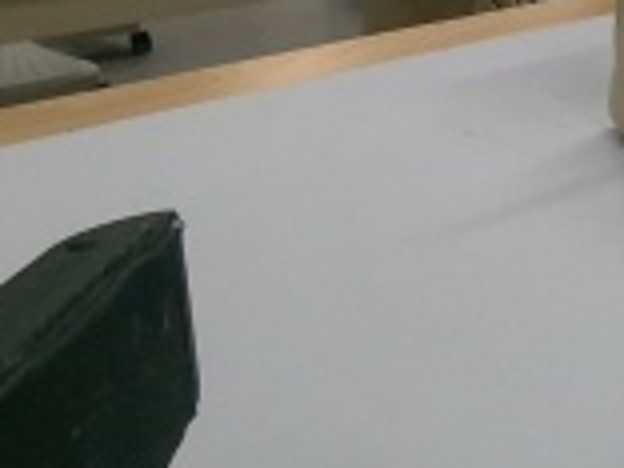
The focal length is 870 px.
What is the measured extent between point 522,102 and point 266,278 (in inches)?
7.12

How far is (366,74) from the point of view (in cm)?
46.6

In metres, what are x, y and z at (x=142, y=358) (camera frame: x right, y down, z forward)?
(-0.016, 0.012, 0.089)

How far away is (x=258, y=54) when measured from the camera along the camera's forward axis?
7.200 ft

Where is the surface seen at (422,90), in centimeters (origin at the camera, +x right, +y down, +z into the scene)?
(5.6, -7.4, 44.0)

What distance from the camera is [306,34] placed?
2309mm

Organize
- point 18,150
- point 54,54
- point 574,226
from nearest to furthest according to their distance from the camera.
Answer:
point 574,226, point 18,150, point 54,54

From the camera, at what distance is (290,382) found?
0.260 m

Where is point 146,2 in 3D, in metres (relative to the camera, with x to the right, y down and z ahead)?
(-0.260, -0.378, 1.479)

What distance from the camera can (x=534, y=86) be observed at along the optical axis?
43.8 centimetres

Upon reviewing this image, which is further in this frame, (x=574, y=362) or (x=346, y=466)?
(x=574, y=362)

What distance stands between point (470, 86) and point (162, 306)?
37.2 centimetres

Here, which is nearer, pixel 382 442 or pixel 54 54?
pixel 382 442

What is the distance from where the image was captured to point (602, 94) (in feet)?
1.385

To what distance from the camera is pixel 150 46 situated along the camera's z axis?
226.5cm

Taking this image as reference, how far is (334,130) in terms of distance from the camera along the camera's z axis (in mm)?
405

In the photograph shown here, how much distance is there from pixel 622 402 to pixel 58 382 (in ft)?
0.646

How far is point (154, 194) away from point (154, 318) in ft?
0.909

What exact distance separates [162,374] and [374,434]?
153 mm

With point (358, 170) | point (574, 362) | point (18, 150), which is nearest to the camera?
point (574, 362)

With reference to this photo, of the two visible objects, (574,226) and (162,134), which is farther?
(162,134)

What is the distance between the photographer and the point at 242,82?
1.682 feet
